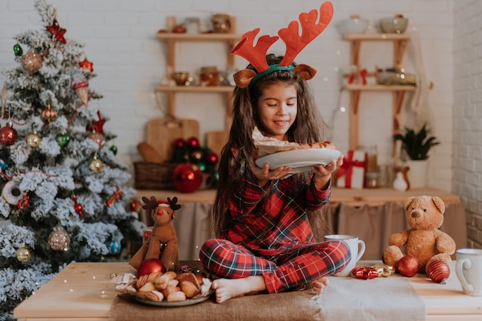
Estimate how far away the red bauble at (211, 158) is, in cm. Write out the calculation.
Endpoints: (204, 158), (218, 158)
Real size: about 7.7 cm
Size in the image = 218 - 204 = 14 px
Focal length: about 650 px
Distance from the camera = focal length * real size / size in the image = 650 * 7.7 / 14 = 357.5 cm
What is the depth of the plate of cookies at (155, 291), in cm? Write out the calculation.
Endpoints: (111, 282), (211, 282)
Real size: about 26.7 cm
Size in the image = 211 - 111 = 100 px
Distance from the camera = focal length * real size / size in the image = 650 * 26.7 / 100 = 173.6 cm
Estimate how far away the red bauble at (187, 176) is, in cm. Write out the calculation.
Endpoints: (172, 178), (203, 178)
Real size: about 15.7 cm
Size in the image = 203 - 172 = 31 px
Distance from the camera = focal length * real size / size in the image = 650 * 15.7 / 31 = 329.2 cm
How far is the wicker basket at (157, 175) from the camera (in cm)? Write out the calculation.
Endpoints: (133, 165), (176, 166)
Real size: about 23.2 cm
Size in the image = sqrt((176 - 133)^2 + (166 - 165)^2) = 43 px
Distance from the camera = focal length * real size / size in the image = 650 * 23.2 / 43 = 350.7 cm
